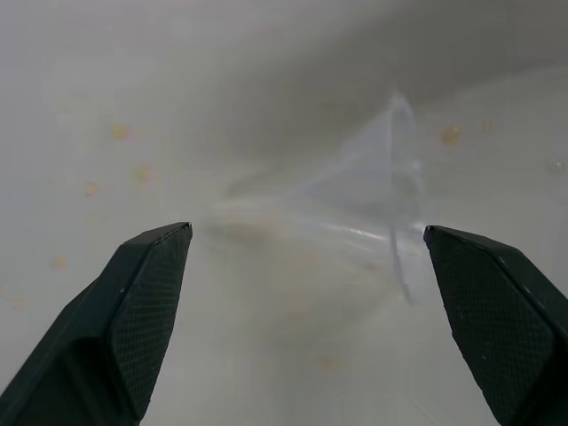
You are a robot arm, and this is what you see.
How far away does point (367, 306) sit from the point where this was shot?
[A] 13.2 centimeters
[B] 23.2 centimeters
A
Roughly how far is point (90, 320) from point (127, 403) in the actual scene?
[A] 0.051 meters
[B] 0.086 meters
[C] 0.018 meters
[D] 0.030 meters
C
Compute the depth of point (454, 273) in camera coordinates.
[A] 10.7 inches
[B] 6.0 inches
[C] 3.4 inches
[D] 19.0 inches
C
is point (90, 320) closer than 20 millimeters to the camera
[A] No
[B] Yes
A
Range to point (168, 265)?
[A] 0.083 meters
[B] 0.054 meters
A
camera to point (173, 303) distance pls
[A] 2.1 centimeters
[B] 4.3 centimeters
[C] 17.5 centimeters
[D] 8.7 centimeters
D
